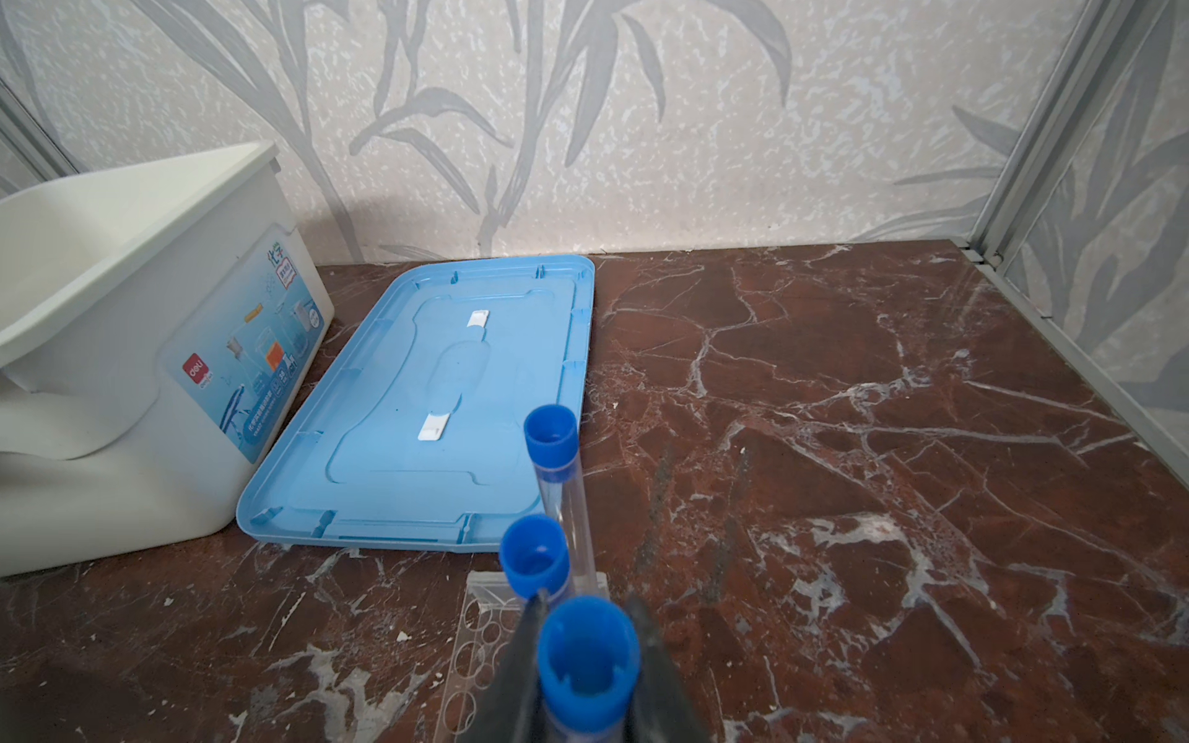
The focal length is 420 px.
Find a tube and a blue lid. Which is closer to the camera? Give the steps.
Tube: pixel (551, 424), depth ~ 12.5 cm
Blue lid: pixel (592, 705), depth ~ 6.2 cm
Depths: 6.2 < 12.5
Answer: blue lid
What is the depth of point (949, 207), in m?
0.470
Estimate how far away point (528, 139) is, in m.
0.494
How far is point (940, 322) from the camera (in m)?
0.365
